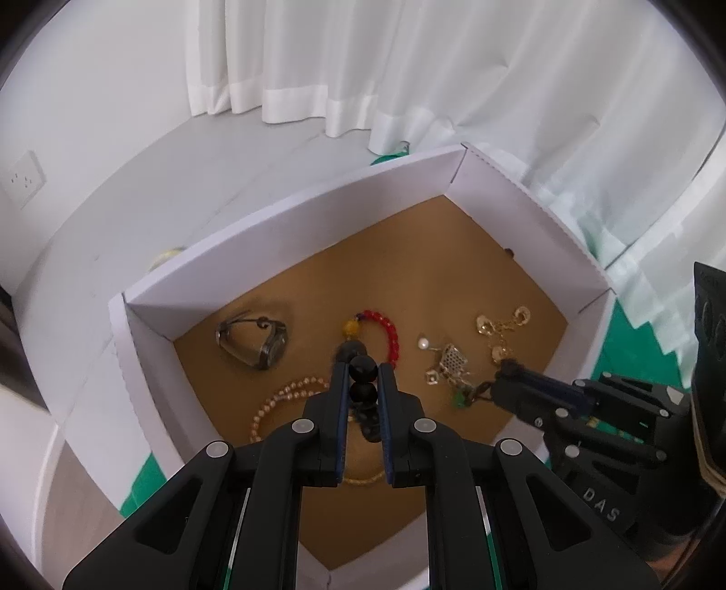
Query: closer one? pixel (275, 261) / pixel (445, 257)
Result: pixel (275, 261)
Query: closer one? pixel (374, 145) / pixel (317, 469)
Result: pixel (317, 469)
Query: closer one? pixel (576, 435) / pixel (326, 270)
Result: pixel (576, 435)
Query: Report the depth value at pixel (518, 341).
Result: 12.4 in
Query: Estimate the real-world distance between pixel (518, 341) and pixel (275, 261).
Result: 12.1 in
